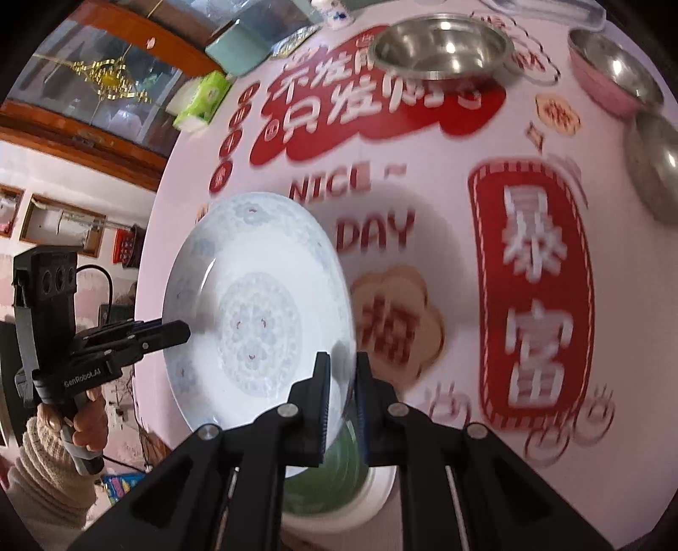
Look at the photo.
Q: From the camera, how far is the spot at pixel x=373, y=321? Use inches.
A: 7.8 inches
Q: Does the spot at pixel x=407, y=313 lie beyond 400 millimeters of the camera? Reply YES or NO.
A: NO
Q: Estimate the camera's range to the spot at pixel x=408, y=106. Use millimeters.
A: 207 millimeters
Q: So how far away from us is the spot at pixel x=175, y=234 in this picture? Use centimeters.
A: 38.3 centimeters
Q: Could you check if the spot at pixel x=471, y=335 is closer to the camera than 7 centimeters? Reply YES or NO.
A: NO
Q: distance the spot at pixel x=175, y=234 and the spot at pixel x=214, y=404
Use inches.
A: 13.6 inches
